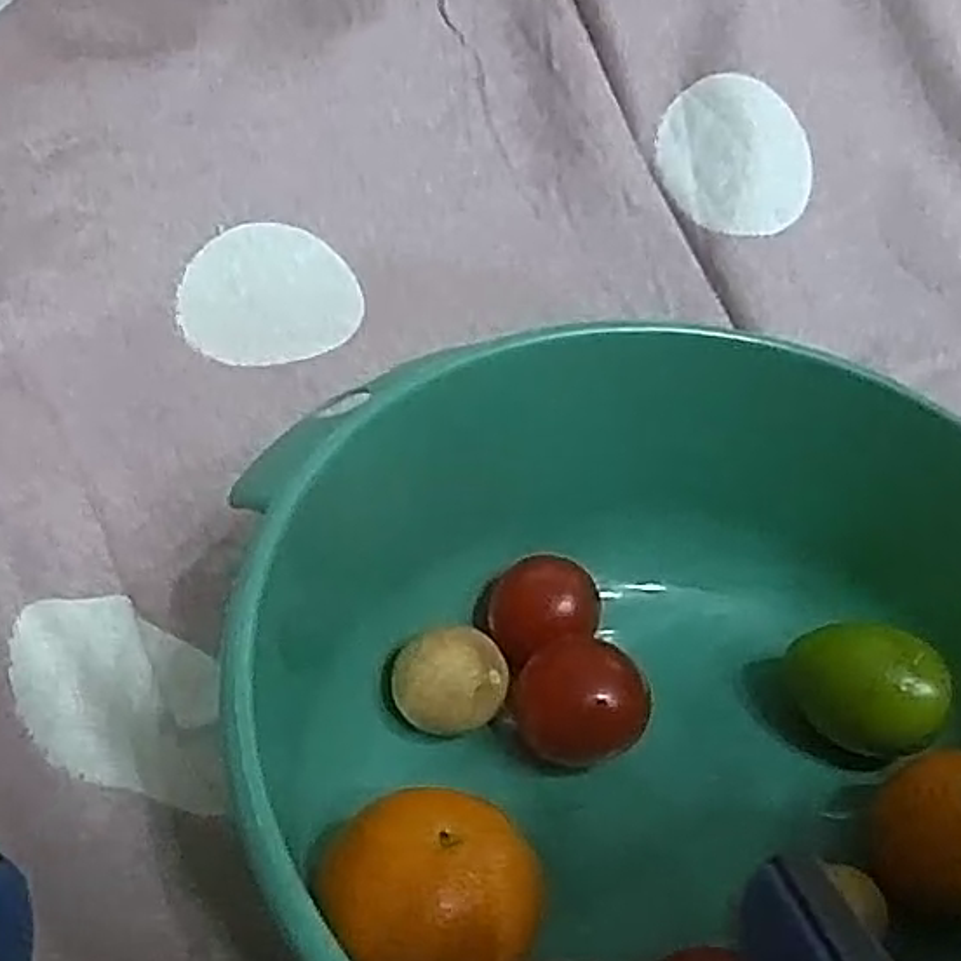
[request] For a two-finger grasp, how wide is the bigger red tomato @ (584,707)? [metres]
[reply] 0.032 metres, roughly.
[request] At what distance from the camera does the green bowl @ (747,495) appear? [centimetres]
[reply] About 27.1 centimetres.
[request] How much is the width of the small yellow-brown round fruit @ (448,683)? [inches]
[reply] Something like 1.1 inches.
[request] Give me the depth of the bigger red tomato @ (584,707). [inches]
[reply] It's roughly 9.5 inches from the lens.
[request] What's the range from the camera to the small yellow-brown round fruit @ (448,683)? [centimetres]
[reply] 24.3 centimetres or so.
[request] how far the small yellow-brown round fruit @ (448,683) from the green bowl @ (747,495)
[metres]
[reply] Approximately 0.097 metres.
